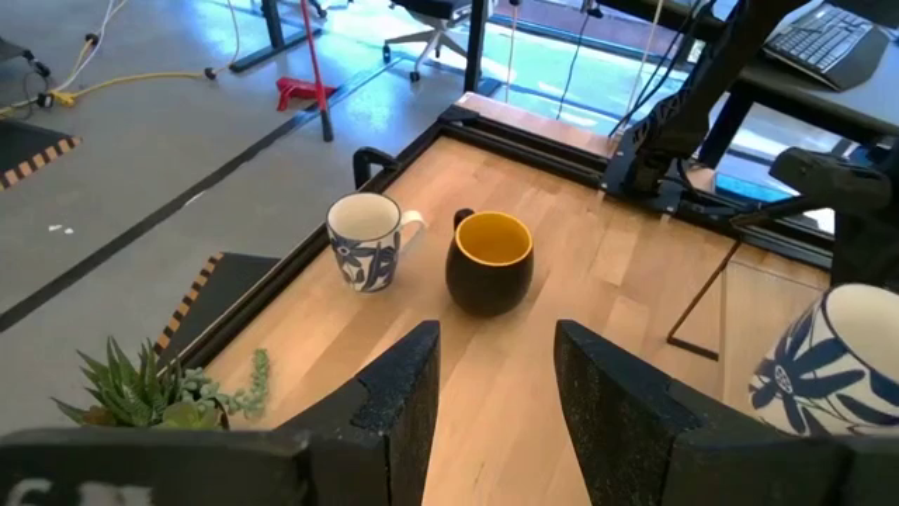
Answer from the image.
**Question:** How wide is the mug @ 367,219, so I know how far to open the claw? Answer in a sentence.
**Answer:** To grasp the mug @ 367,219, the gripper must open about 96 millimeters.

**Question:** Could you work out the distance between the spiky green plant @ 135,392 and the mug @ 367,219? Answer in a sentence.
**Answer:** Measured point to point, the spiky green plant @ 135,392 and the mug @ 367,219 are 281 millimeters apart.

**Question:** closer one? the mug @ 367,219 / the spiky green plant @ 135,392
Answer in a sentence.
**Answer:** The nearer to the camera, of the mug @ 367,219 and the spiky green plant @ 135,392, is the spiky green plant.

